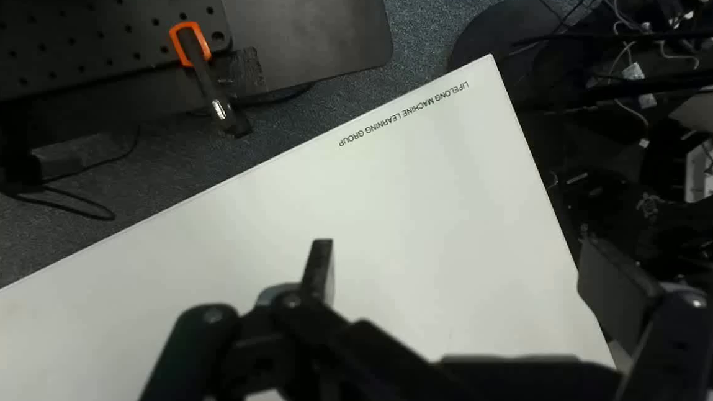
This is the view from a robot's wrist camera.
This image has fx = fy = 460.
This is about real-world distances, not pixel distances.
Operator: need distance the point at column 180, row 139 to the point at column 129, row 185
Round it. Say it as you would aloud.
Robot: Seven inches.
Operator: Camera-to-point at column 180, row 139 range? Round it. Say it as you would aloud.
Robot: Forty-eight inches.
Operator: Are the camera and the point at column 646, row 200 separated by more than 20 inches? Yes or no?
Robot: Yes.
